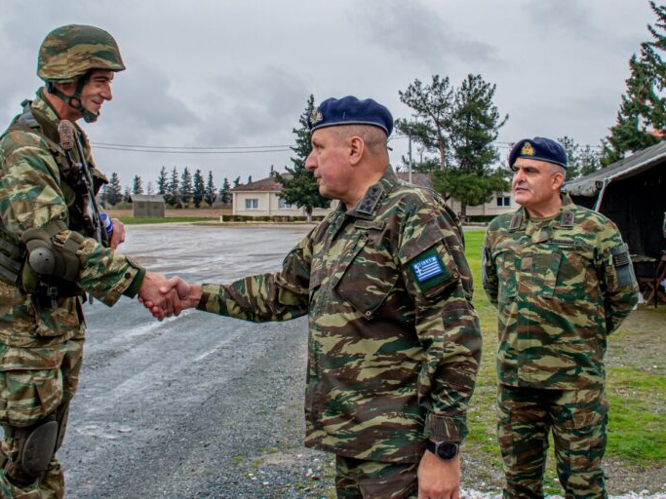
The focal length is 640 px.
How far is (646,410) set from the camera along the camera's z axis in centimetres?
545

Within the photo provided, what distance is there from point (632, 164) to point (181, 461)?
32.6 ft

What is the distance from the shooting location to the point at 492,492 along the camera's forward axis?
152 inches

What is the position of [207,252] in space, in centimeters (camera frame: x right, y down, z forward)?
(-432, 12, 2207)

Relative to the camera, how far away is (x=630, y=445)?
4.60m

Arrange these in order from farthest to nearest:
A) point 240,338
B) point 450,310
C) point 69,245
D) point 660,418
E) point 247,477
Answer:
point 240,338 > point 660,418 > point 247,477 > point 69,245 > point 450,310

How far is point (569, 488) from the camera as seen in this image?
330 cm

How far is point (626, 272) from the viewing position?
11.6 feet

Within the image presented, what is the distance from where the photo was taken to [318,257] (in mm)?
2610

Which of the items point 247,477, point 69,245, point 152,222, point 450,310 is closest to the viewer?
point 450,310

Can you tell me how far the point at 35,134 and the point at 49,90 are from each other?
1.06 ft

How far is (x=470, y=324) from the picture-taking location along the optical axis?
2204 mm

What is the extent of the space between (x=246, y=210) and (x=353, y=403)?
72.6m

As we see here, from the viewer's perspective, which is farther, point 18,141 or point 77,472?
point 77,472

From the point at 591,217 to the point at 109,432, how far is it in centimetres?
361

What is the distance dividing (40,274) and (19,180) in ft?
1.35

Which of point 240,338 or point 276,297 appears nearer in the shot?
point 276,297

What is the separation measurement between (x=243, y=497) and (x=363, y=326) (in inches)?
74.4

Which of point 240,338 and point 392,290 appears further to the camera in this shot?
point 240,338

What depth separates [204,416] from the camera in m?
5.09

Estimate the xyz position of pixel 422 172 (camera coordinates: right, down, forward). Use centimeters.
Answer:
(874, -745, 6231)

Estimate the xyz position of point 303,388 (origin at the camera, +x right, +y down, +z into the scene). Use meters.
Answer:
(-0.27, 1.30, 5.99)

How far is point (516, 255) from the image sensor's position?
3.75m
